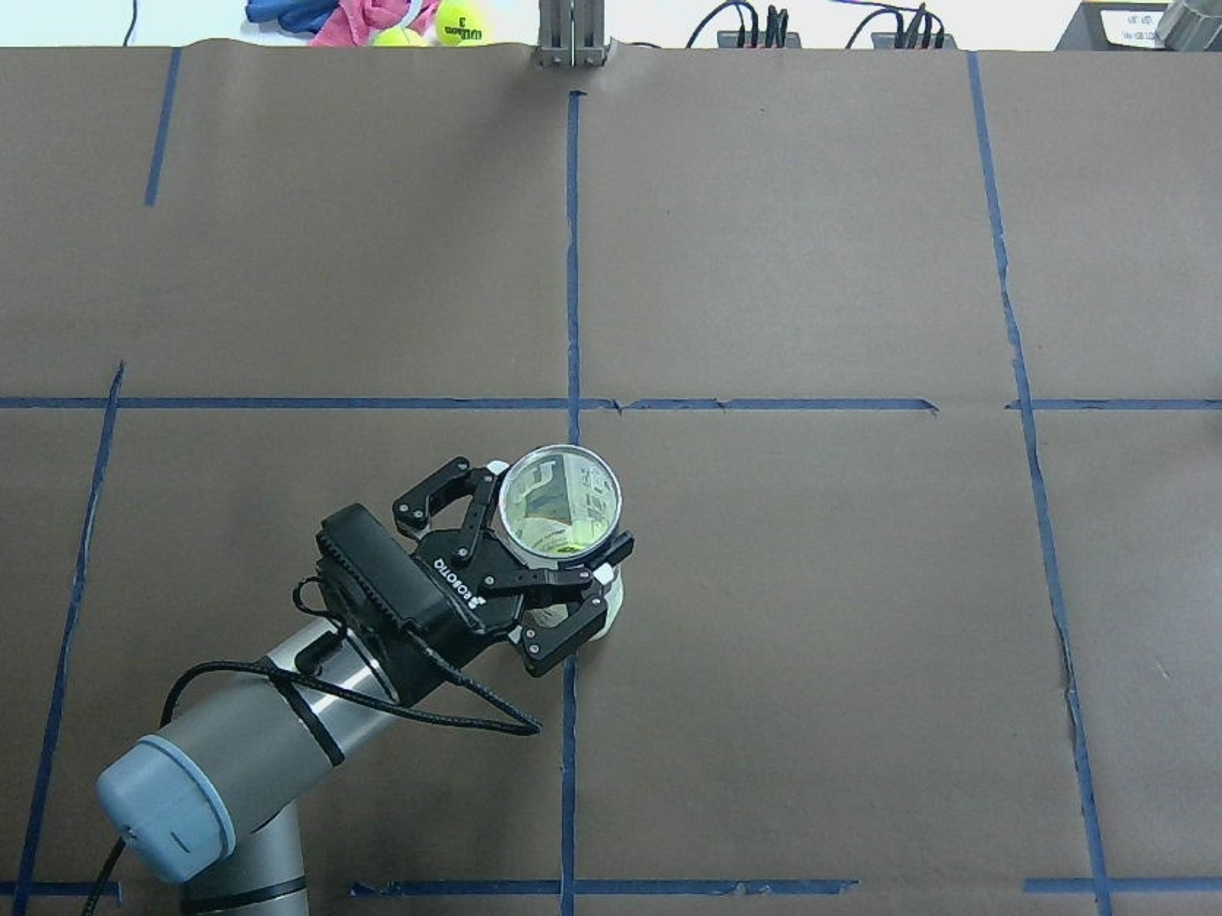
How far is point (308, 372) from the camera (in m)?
0.904
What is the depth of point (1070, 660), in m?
0.822
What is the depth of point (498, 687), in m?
0.814
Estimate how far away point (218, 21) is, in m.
1.186
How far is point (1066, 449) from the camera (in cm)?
88.9
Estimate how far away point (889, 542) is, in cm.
85.7
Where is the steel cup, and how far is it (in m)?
(1186, 25), 1.078 m
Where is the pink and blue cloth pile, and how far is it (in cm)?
(328, 22), 116.2 cm
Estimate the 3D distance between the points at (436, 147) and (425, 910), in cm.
69.6
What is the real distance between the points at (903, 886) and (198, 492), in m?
0.645
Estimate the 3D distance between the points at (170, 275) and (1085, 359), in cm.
83.6
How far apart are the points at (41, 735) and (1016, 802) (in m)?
0.752
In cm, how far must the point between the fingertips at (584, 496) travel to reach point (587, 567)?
5.8
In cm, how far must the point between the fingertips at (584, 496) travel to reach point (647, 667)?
20.8
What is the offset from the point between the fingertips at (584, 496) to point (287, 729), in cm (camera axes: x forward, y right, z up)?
-12.0, -15.7, -12.7
